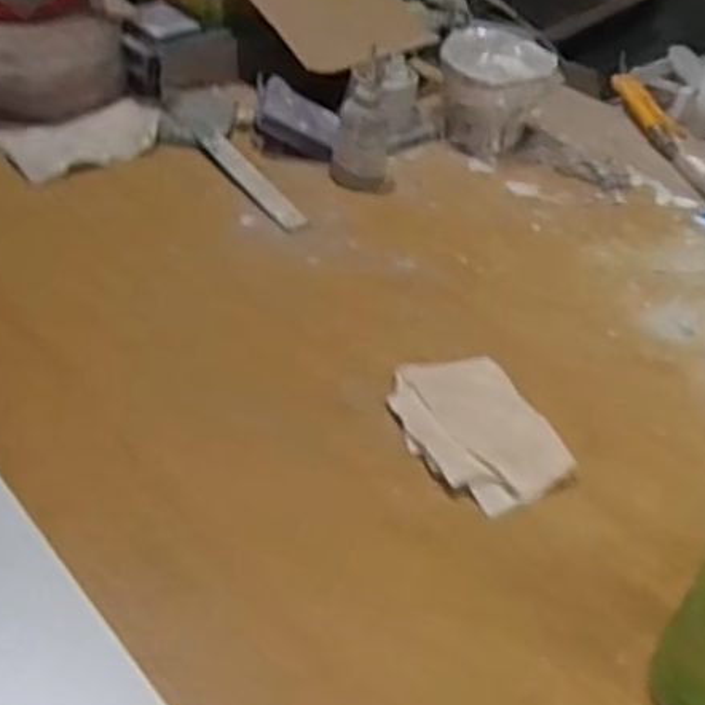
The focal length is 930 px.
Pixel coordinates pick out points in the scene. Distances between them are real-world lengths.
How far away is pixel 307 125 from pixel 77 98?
307 millimetres

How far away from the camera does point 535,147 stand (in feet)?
3.96

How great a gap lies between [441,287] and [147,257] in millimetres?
296

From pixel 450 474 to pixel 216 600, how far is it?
0.706ft

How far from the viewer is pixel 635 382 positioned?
0.87m

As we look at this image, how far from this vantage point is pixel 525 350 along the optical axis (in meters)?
0.88

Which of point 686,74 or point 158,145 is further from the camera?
point 686,74

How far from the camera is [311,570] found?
66.6 centimetres

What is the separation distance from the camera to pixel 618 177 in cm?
116.6

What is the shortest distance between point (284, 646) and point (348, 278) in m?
0.42

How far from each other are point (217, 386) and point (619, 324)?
1.343 ft

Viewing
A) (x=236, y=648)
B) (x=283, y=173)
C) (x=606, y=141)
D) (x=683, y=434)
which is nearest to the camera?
(x=236, y=648)

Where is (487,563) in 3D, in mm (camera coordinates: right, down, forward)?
(98, 155, 693)

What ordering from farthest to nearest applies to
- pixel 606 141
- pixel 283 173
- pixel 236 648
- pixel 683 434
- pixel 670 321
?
pixel 606 141
pixel 283 173
pixel 670 321
pixel 683 434
pixel 236 648

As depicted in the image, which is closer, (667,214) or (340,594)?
(340,594)

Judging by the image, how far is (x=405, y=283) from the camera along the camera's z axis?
0.94m

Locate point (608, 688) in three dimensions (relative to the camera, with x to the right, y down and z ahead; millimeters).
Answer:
(167, 220, 624)

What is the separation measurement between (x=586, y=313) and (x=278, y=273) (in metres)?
0.31

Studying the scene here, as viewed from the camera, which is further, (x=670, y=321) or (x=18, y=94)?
(x=18, y=94)

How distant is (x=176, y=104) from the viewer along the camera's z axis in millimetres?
1199

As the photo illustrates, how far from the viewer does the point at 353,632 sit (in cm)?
63.8

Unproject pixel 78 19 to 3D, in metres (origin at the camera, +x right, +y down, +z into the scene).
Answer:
(-0.342, -0.415, 1.138)

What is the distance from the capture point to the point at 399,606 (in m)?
0.66
